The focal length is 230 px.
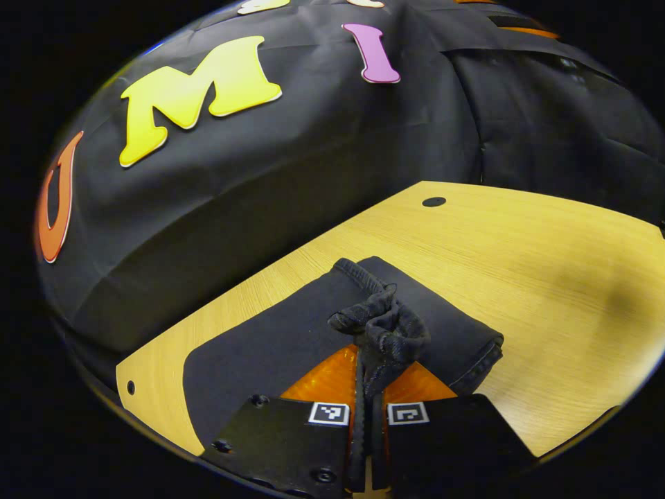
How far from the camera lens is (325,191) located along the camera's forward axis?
46.7cm

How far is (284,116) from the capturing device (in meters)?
0.35

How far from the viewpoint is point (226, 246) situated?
0.40 m

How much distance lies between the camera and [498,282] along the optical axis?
19.5 centimetres

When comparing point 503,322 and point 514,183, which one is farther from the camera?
point 514,183

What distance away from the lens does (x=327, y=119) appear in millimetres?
394

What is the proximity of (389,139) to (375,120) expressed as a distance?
0.07 m

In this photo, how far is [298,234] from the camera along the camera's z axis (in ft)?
1.55

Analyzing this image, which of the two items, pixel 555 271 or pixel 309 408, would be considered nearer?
pixel 309 408

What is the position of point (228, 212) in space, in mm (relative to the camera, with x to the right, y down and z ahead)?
(-198, -78, 383)

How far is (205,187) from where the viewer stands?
0.34m

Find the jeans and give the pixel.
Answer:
[278, 339]

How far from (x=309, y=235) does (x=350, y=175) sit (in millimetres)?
182

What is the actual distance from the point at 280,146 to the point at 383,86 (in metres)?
0.33

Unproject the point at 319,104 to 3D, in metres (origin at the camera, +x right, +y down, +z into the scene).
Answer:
(-0.045, -0.341, 0.370)

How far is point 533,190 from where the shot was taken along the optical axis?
42.9cm

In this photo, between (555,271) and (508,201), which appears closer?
(555,271)

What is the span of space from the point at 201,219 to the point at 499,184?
82.0cm
